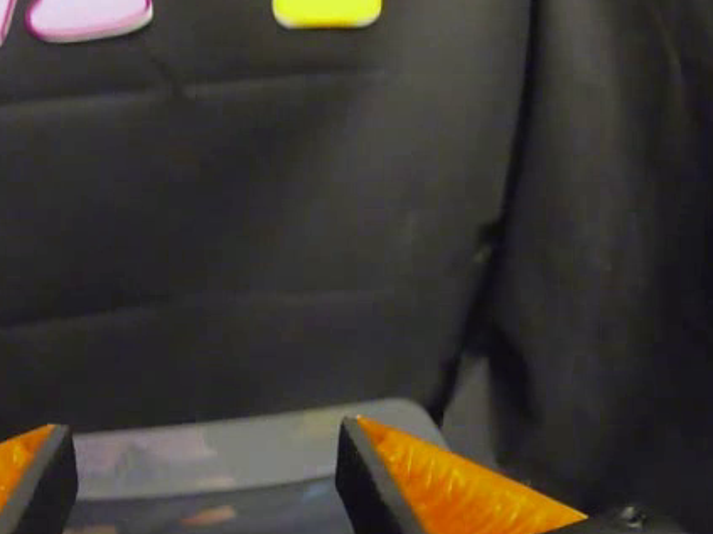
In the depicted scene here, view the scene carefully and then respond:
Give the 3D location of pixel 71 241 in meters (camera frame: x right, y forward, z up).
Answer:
(-0.336, 0.594, 0.031)

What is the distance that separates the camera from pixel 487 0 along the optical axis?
648 millimetres

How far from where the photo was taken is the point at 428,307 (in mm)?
893

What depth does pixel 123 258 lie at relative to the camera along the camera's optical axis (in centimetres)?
63.6

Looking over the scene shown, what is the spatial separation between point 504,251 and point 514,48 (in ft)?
1.230

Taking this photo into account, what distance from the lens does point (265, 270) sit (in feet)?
2.383

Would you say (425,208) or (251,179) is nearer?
(251,179)

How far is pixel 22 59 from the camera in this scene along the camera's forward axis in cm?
46.1

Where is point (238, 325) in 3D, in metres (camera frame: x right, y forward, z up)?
(-0.161, 0.757, -0.096)

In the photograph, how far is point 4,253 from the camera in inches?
22.22

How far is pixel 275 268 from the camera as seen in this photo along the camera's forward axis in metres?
0.733

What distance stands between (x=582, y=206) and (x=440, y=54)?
1.116ft

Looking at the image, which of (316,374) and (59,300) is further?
(316,374)

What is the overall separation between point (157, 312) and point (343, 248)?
269mm

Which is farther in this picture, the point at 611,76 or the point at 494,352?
the point at 494,352

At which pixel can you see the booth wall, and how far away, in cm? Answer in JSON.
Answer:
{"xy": [162, 229], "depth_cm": 63.6}

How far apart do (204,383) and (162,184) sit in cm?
36.1

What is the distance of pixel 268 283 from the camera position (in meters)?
0.741
